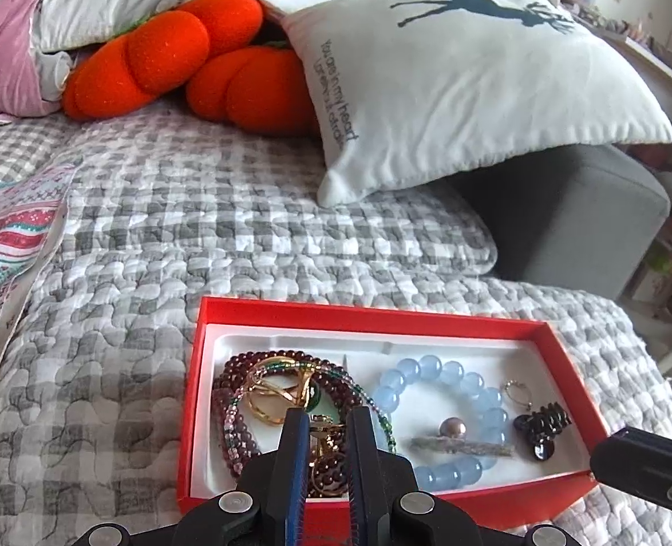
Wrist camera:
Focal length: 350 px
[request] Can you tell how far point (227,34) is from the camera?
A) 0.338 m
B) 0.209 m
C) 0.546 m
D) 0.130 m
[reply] C)
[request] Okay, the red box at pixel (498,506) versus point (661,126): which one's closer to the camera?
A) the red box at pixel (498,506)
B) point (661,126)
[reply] A)
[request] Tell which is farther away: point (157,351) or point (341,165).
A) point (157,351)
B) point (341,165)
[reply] B)
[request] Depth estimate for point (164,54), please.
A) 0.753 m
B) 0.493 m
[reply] B)
